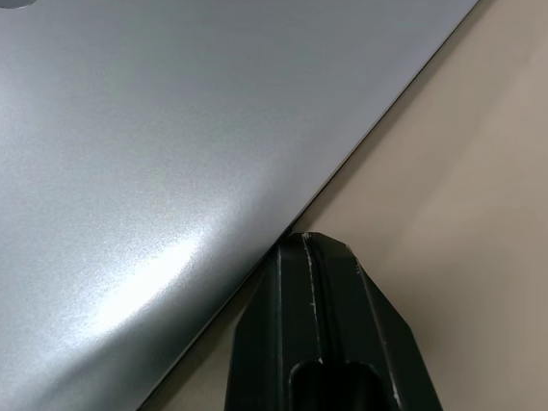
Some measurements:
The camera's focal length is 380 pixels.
> Let me know whether pixel (139, 272) is farther from the camera than 1 in. Yes or no?
yes
> What distance is pixel (71, 379) from the camera at? (in inches)
The z-distance from the camera to pixel (71, 379) is 2.9 in.
> Is the gap between the camera and pixel (20, 162) smaller than 1 in? Yes or no?
no
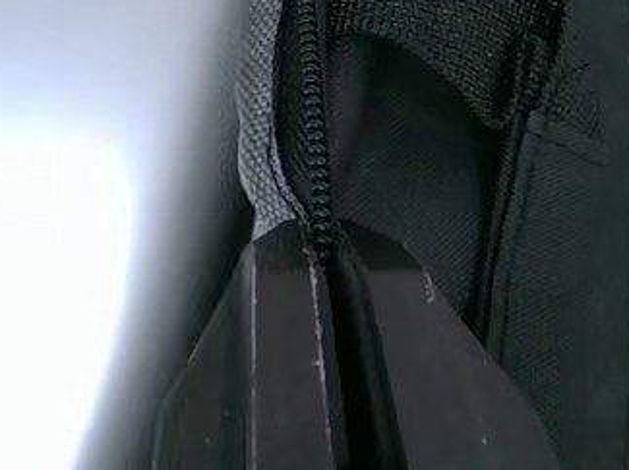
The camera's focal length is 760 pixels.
> Let me know whether pixel (480, 401) is farther from the camera than 4.3 in. Yes or no?
no
> What distance is pixel (401, 8) from the camera at? (in inches)
The z-distance from the camera to pixel (401, 8) is 4.5 in.
> Is the gap between the camera and pixel (473, 159) smaller than 2 in? Yes or no?
no
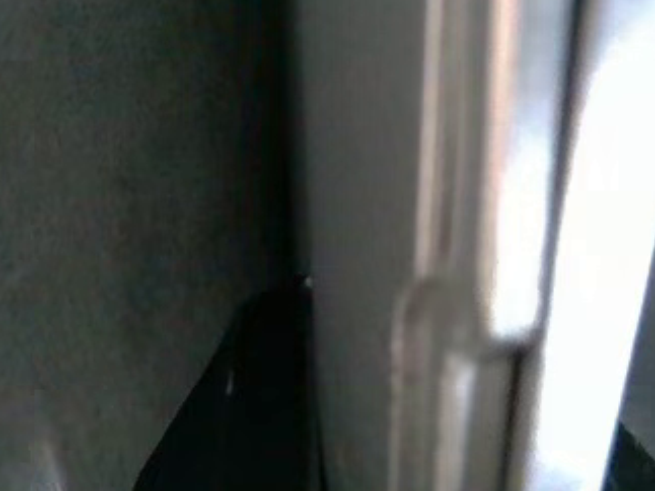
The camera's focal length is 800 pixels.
> Let me know whether pixel (45, 21) is farther from the camera than 4 in. Yes or no?
no
> What distance is pixel (136, 303) from the camera at? (in inches)
The z-distance from the camera to pixel (136, 303) is 4.0 in.
> Is the gap between the camera and pixel (86, 207) smaller than 2 in? Yes or no?
no
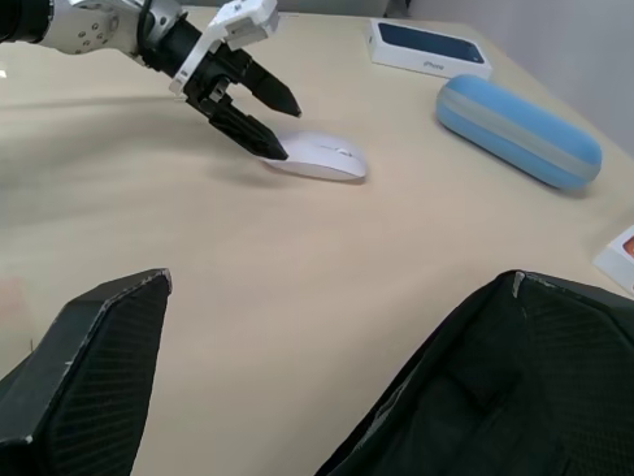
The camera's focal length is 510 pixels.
> Let me know whether pixel (411, 47) is farther from the camera than 20 in. Yes or no?
yes
> What distance is pixel (516, 180) from the camera at? (in inches)
The z-distance from the camera to pixel (516, 180) is 22.8 in.
> Is the gap between the camera and pixel (457, 44) smaller than 10 in? Yes or no?
no
